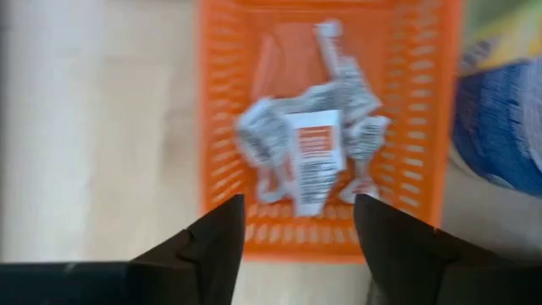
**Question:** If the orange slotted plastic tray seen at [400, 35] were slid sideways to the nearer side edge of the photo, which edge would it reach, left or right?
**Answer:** right

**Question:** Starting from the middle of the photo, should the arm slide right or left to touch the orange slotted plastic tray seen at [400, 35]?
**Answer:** right

